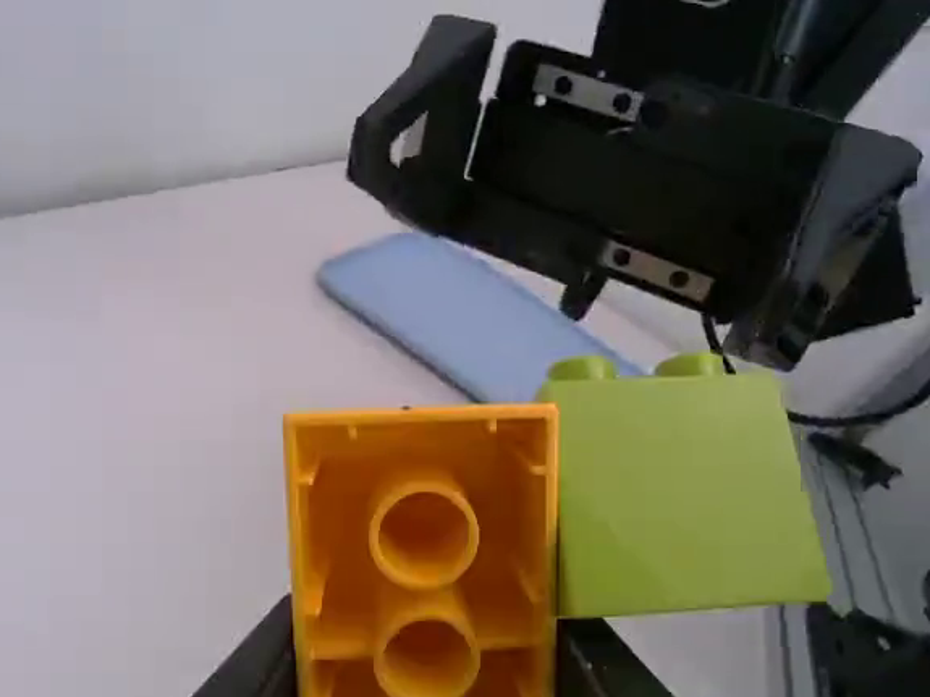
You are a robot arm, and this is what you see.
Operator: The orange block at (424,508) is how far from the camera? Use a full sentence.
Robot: The image puts the orange block at (424,508) at a depth of 8.3 centimetres.
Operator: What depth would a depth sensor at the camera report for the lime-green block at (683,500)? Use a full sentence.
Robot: The lime-green block at (683,500) has a depth from the camera of 7.8 centimetres.
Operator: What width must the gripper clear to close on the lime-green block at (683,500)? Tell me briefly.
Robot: In reality, the lime-green block at (683,500) is 3.1 centimetres wide.
